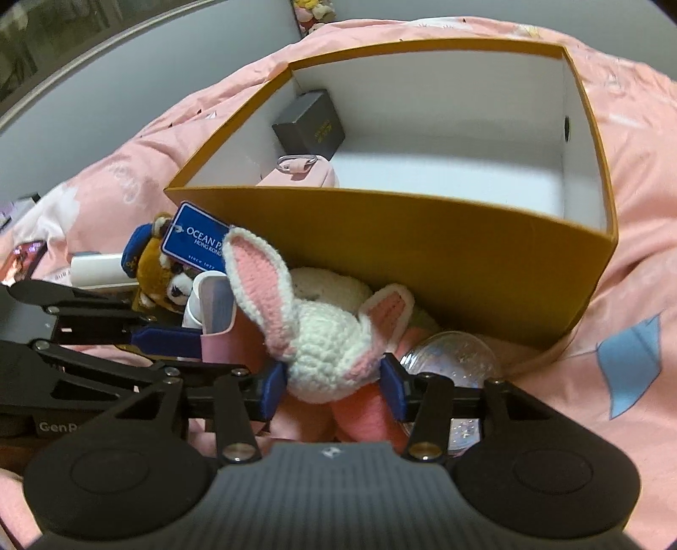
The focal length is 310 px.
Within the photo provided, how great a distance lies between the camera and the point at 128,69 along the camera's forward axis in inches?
37.65

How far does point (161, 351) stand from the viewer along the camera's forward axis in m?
0.16

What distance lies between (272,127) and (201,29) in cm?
157.6

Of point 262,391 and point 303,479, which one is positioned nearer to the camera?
point 303,479

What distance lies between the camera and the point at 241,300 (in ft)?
0.47

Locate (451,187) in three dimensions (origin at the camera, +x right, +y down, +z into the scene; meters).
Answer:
(0.107, -0.088, 0.264)

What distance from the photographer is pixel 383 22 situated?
0.85 metres

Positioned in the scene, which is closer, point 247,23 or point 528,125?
point 528,125

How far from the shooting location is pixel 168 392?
7.9 centimetres

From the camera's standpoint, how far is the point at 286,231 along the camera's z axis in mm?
189

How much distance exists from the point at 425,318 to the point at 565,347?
8.6cm

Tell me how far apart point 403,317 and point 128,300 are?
234 mm

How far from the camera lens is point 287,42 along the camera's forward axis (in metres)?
1.66

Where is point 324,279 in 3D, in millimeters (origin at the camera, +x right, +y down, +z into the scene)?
(-5, -4, 193)

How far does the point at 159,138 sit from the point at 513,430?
0.40 meters

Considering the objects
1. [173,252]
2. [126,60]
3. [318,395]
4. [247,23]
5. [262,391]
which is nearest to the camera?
[262,391]

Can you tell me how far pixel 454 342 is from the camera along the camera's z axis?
0.537ft

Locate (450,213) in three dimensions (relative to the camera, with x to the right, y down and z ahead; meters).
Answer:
(0.046, -0.028, 0.116)

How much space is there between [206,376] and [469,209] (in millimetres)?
133

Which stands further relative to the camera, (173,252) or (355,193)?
(173,252)

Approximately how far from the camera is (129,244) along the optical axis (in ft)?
0.65

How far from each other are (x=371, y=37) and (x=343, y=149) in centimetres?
34.4

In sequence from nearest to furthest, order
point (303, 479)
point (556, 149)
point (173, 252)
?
1. point (303, 479)
2. point (173, 252)
3. point (556, 149)
